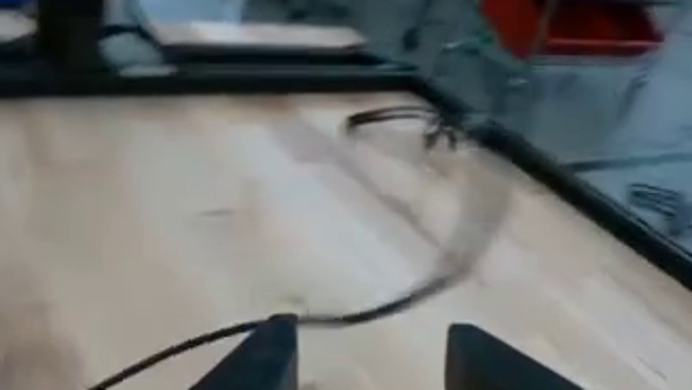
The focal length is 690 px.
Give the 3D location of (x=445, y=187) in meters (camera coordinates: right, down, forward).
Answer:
(0.082, -0.006, 0.581)

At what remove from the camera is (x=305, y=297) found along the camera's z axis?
40.4 centimetres

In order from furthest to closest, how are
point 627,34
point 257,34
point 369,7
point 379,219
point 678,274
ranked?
point 369,7 > point 627,34 > point 257,34 > point 678,274 > point 379,219

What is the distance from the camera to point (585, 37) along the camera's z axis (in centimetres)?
336.2

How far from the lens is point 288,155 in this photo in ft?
1.815

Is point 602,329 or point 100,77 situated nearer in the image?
point 602,329

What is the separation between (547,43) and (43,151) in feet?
9.912

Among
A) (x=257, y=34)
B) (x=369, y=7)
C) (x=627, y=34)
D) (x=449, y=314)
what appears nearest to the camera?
(x=449, y=314)

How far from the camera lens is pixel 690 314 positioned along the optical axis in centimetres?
51.4

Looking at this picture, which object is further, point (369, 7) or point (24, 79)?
point (369, 7)

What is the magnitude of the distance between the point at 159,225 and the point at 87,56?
19.1 centimetres

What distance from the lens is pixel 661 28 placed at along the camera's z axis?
12.332 feet

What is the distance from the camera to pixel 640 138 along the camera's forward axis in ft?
11.210

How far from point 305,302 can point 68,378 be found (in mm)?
142

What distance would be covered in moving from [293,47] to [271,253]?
35.1 centimetres

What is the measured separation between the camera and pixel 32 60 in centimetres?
52.8

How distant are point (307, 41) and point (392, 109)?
17.9cm

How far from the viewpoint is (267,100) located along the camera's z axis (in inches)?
25.08

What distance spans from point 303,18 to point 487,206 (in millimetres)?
3182

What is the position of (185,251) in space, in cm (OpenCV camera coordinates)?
(-9.8, 3.4, 40.9)

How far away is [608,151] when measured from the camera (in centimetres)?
314.8

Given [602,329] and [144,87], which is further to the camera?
[144,87]

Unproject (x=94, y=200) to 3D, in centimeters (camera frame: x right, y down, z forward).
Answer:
(-16.1, 0.3, 42.8)
